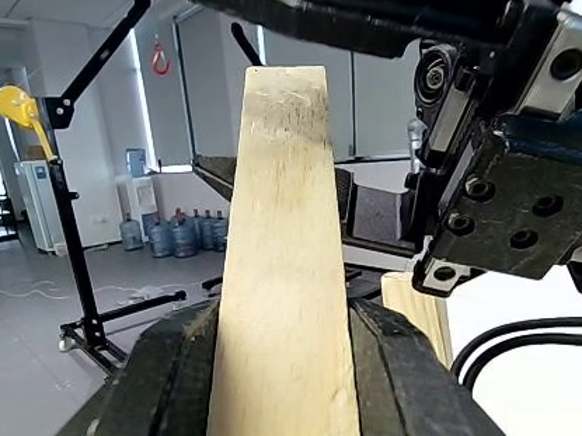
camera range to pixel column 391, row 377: 6.1 cm
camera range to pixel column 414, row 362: 6.4 cm
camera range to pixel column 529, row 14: 11.0 cm
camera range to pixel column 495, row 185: 11.2 cm
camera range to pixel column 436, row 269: 13.7 cm
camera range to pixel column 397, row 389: 5.9 cm
